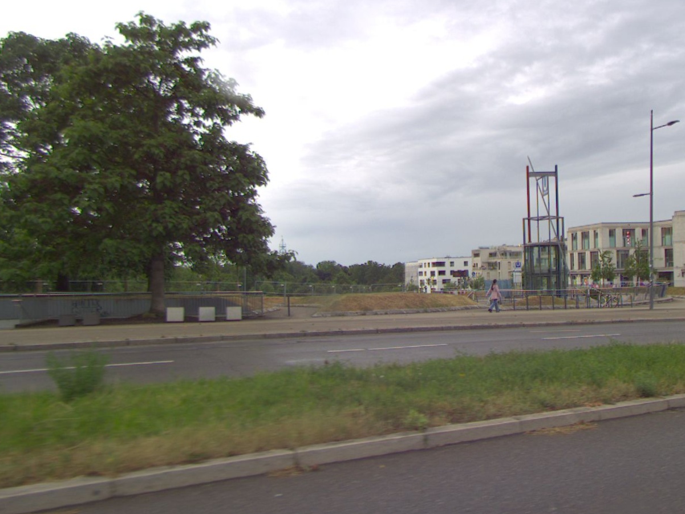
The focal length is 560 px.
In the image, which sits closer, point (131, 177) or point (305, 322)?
point (305, 322)

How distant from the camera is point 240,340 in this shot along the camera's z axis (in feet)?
42.2

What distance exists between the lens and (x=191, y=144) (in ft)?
71.4

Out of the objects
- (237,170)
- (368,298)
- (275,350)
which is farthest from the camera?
(368,298)

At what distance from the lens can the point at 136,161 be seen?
69.7 ft

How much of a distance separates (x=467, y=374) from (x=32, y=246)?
2036 cm

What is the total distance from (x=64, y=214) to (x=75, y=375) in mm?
14039

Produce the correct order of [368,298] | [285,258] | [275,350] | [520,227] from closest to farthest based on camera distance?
[275,350] < [285,258] < [368,298] < [520,227]

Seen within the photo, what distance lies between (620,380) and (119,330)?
37.6 ft

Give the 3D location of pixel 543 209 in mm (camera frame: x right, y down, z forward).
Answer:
(17613, -4007, 47641)

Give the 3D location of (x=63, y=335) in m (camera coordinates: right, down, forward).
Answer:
(-6.08, 1.68, 13.13)

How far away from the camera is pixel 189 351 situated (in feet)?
36.9

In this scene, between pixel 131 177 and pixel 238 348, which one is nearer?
pixel 238 348

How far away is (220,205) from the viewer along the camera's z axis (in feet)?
67.8

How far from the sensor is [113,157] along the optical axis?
67.7ft

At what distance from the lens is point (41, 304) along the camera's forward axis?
23.3 metres

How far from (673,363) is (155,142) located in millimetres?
16735

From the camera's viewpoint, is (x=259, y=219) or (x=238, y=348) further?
(x=259, y=219)

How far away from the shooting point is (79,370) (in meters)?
6.06

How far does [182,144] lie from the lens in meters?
20.6

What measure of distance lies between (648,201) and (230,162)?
2167cm

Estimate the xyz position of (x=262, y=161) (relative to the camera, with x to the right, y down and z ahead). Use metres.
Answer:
(-3.28, -3.86, 24.36)

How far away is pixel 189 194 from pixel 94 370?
16016mm
